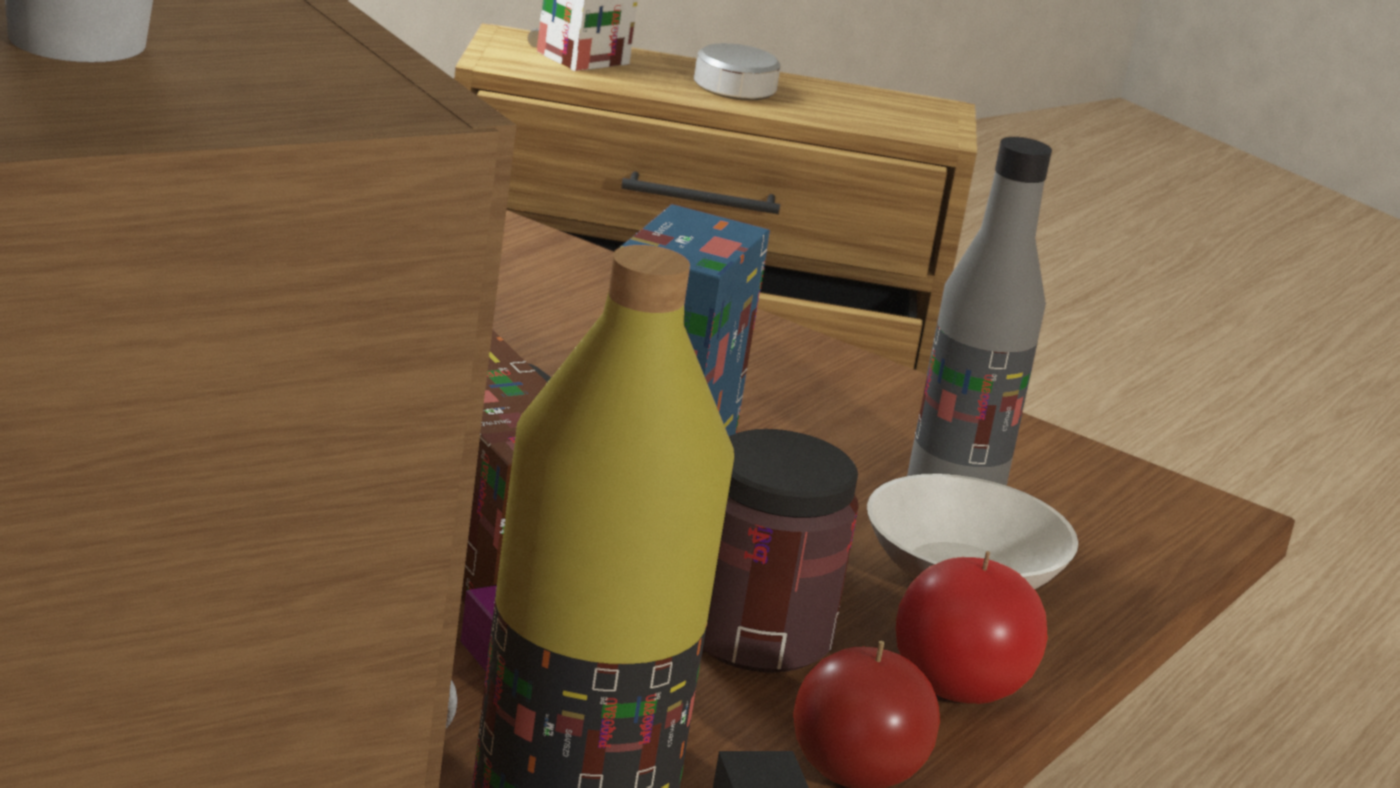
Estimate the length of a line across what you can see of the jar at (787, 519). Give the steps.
Real size ~ 12.6 cm
Edge pixels: (769, 671), (798, 432)
Apparent size = sqrt((798 - 769)**2 + (671 - 432)**2) = 241 px
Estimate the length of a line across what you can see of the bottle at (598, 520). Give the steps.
Real size ~ 8.6 cm
Edge pixels: (506, 509), (720, 536)
Apparent size = sqrt((720 - 506)**2 + (536 - 509)**2) = 216 px
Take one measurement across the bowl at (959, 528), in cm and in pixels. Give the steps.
Real size ~ 11.8 cm
Edge pixels: (871, 522), (1076, 537)
Apparent size = sqrt((1076 - 871)**2 + (537 - 522)**2) = 206 px
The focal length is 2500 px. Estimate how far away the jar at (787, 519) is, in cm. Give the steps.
Distance = focal length * real size / apparent size = 2500 * 12.6 / 241 = 130.7 cm
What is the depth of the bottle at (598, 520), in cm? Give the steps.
Distance = focal length * real size / apparent size = 2500 * 8.6 / 216 = 99.5 cm
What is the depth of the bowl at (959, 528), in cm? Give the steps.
Distance = focal length * real size / apparent size = 2500 * 11.8 / 206 = 143.2 cm
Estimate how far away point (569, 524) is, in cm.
97.4
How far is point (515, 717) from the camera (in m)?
1.020
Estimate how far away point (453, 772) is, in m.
1.186
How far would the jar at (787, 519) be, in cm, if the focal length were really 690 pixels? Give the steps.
Distance = focal length * real size / apparent size = 690 * 12.6 / 241 = 36.1 cm
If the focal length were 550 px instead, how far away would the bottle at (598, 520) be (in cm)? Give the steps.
Distance = focal length * real size / apparent size = 550 * 8.6 / 216 = 21.9 cm
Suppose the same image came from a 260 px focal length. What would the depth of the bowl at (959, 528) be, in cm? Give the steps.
Distance = focal length * real size / apparent size = 260 * 11.8 / 206 = 14.9 cm
